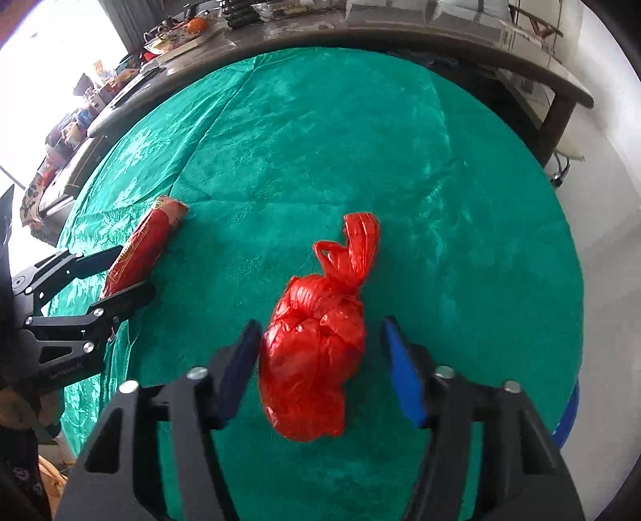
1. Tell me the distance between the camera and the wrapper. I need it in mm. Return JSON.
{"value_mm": 154}
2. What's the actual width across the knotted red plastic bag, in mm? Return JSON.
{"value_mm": 44}
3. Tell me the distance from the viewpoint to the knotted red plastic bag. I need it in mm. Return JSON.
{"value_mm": 99}
